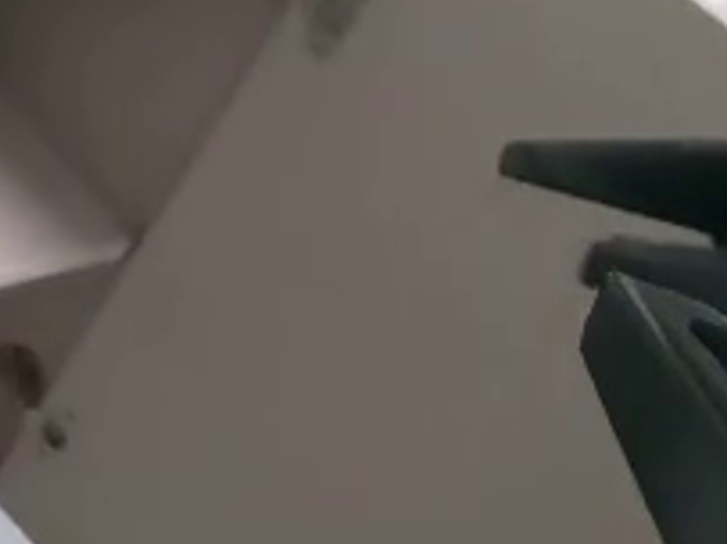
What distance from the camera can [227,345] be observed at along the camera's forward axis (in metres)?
0.83

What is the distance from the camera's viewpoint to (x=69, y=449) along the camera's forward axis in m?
0.92

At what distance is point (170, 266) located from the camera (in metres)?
0.83

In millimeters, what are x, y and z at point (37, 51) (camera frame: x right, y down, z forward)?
(-235, -161, 836)

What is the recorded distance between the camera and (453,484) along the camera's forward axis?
766 millimetres

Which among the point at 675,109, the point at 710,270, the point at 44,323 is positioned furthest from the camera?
the point at 44,323

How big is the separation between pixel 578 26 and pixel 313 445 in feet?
1.05

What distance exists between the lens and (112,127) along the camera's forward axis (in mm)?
823

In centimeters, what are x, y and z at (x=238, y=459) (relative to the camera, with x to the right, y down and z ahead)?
(-9.0, 13.6, 84.4)

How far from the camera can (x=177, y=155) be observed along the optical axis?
2.651 ft

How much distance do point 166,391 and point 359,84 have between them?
0.916 ft

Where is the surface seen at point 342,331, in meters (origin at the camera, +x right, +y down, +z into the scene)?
(-0.016, 0.039, 0.781)

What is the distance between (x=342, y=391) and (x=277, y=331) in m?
0.06

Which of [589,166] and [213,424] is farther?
[213,424]

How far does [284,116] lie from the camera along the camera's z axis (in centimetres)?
75.6

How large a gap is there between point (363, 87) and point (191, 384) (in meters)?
0.26

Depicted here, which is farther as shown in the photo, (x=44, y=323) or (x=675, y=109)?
(x=44, y=323)

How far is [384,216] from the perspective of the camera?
0.74 m

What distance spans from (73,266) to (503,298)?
0.923ft

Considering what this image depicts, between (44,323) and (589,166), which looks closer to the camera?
(589,166)

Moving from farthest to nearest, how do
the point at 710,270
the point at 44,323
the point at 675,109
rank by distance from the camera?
the point at 44,323
the point at 675,109
the point at 710,270

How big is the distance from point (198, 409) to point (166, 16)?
279 millimetres

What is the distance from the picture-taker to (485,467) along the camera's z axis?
0.75 m
